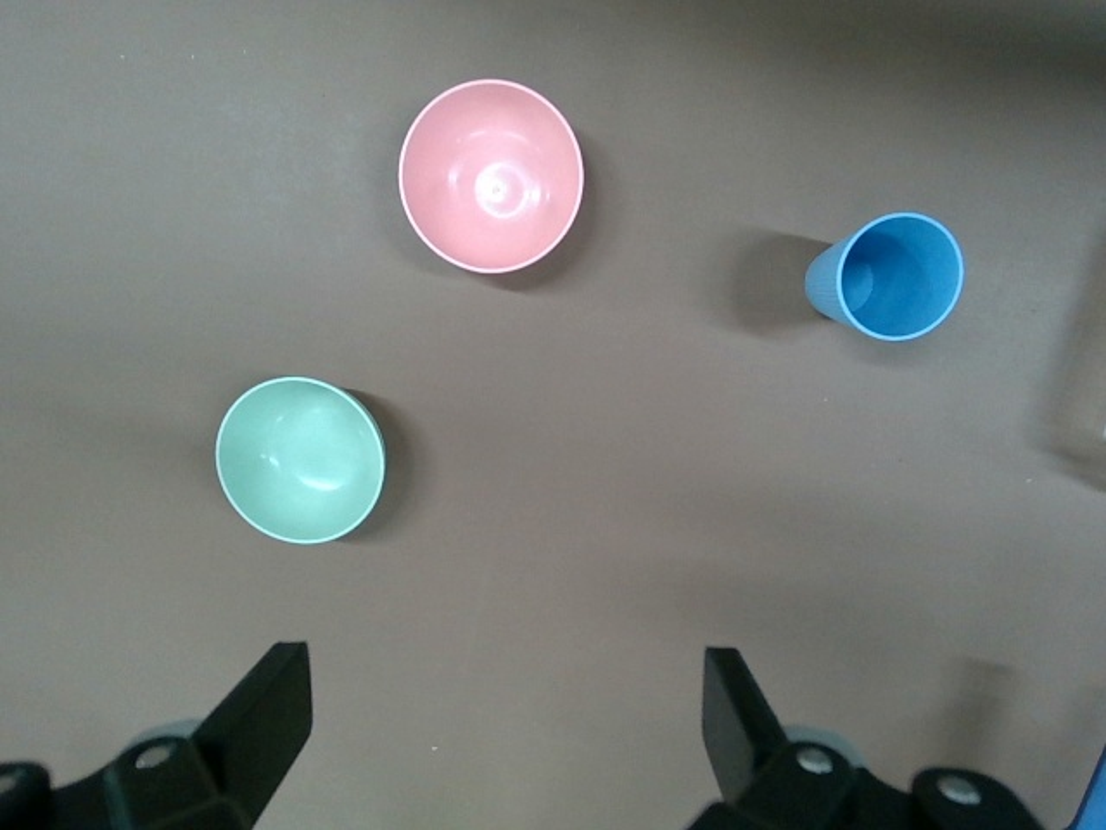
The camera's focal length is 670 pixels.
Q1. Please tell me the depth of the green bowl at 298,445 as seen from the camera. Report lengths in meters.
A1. The green bowl at 298,445 sits about 0.576m away.

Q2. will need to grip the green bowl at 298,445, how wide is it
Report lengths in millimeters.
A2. That'd be about 133mm.

